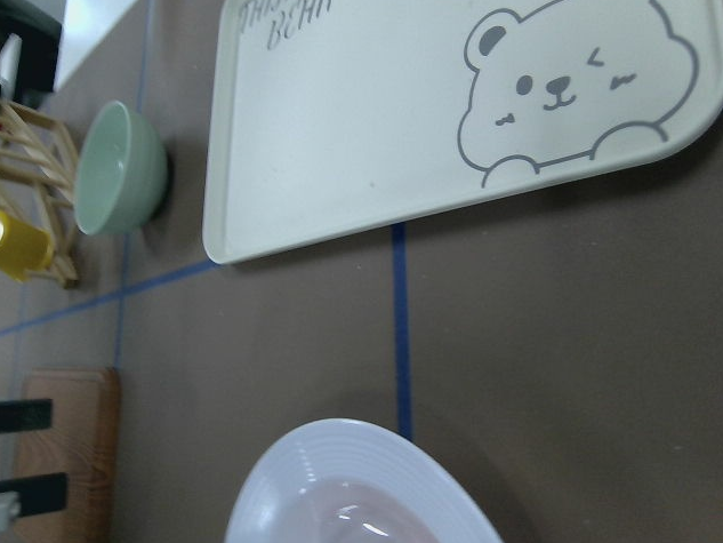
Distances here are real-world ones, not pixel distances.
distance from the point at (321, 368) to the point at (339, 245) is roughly three inches
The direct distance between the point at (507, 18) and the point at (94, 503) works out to twenty-two inches.
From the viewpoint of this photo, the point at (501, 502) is ten inches away.
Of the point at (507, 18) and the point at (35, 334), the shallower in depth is the point at (507, 18).
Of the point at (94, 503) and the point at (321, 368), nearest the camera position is the point at (321, 368).
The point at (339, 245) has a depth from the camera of fourteen inches.
